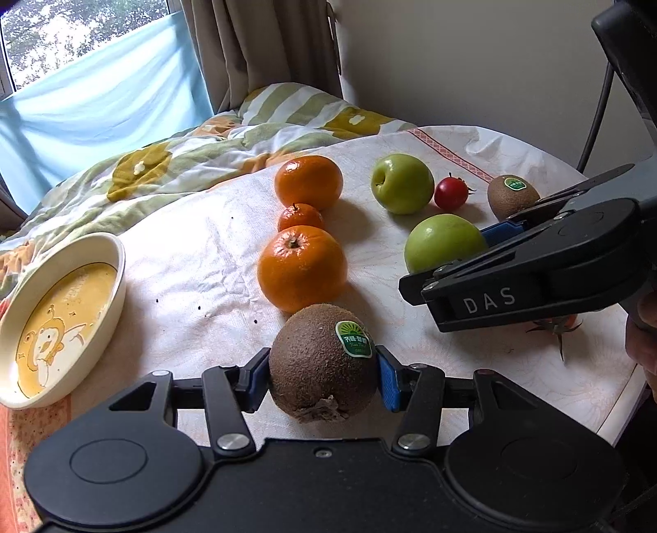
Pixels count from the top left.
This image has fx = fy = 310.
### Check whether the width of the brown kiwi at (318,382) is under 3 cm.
No

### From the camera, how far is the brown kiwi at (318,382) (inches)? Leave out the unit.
4.4

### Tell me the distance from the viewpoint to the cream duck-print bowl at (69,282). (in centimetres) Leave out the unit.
24.8

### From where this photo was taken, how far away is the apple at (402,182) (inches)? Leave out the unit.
9.2

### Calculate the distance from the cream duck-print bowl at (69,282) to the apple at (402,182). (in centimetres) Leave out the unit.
35.0

